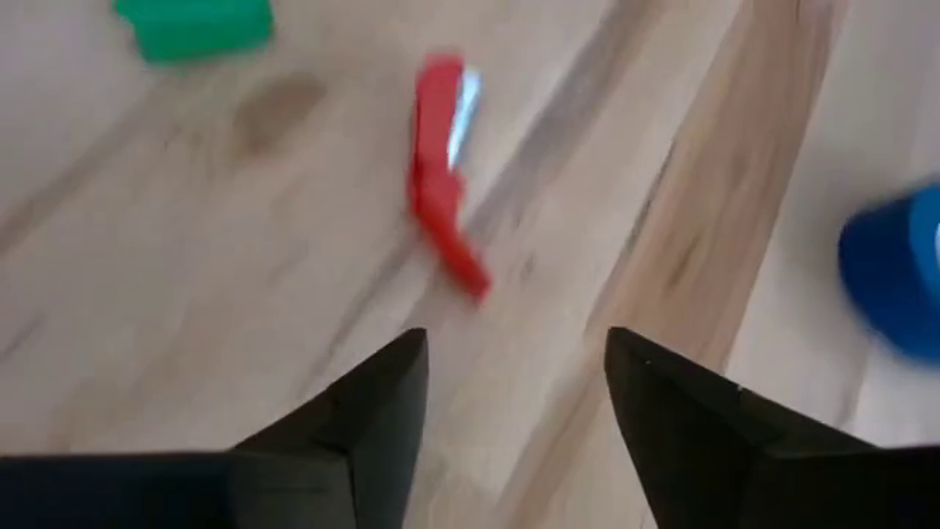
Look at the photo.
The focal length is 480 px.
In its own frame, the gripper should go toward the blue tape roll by 11.8 cm to the right and 0.5 cm up.
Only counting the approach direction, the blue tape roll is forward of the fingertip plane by 4.2 cm.
